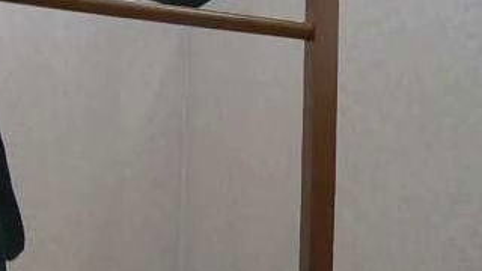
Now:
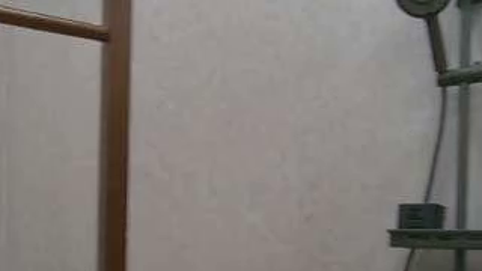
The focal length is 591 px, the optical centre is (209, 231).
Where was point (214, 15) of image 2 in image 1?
[406, 10]
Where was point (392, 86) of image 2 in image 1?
out of view
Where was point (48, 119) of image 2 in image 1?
[227, 129]
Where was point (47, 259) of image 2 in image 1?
[224, 269]
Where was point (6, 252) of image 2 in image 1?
[185, 260]
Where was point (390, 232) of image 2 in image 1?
out of view
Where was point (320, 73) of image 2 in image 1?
out of view
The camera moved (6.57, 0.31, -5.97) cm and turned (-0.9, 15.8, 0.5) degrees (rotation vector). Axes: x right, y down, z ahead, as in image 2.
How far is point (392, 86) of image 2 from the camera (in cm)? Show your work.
Match in image 1: out of view, so can't triangulate
Estimated depth ≈ 144.0 cm
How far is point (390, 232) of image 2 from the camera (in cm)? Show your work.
Match in image 1: out of view, so can't triangulate
Estimated depth ≈ 129.4 cm
